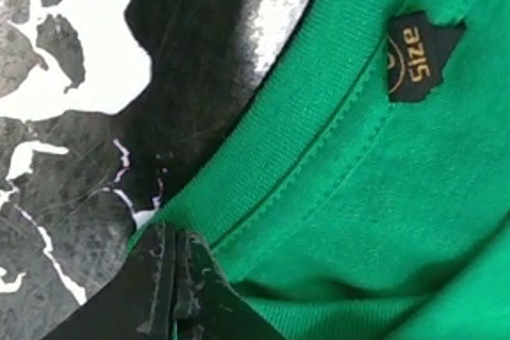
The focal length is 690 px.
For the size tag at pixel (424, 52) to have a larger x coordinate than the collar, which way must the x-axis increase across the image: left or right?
right
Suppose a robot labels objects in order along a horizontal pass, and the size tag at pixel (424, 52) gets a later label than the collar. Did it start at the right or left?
left
